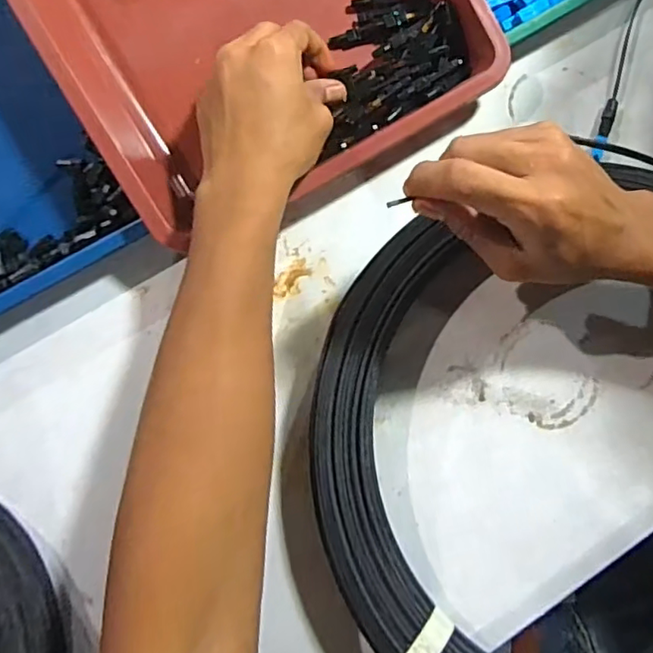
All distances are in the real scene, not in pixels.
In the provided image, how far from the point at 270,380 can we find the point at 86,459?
0.150 m

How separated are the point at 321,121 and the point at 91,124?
141 mm

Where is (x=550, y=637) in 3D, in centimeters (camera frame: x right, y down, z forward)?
(18.2, 23.8, 48.8)

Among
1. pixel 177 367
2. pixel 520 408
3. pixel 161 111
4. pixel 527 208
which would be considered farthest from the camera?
pixel 161 111

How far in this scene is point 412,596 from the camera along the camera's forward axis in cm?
33.0

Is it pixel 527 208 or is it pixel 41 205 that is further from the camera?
pixel 41 205

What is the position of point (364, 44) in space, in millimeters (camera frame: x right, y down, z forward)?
(27, -208, 391)

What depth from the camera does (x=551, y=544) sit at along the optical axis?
33.8 centimetres

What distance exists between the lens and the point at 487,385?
0.363 meters

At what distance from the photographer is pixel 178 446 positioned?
0.992ft

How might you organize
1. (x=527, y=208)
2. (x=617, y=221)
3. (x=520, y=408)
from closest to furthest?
(x=527, y=208) < (x=617, y=221) < (x=520, y=408)

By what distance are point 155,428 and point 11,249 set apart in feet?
0.694

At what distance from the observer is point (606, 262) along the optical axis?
0.872 ft

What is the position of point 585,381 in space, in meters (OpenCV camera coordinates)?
(0.162, 0.034, 0.347)

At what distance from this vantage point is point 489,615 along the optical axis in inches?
13.44

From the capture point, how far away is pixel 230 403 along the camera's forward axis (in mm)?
317

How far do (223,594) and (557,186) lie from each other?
9.28 inches

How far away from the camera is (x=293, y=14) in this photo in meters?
0.395

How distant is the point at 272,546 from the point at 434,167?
23.9 cm

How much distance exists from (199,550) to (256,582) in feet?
0.132

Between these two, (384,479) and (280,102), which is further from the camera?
(384,479)

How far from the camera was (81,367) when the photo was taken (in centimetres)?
43.7

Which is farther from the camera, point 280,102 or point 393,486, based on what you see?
point 393,486
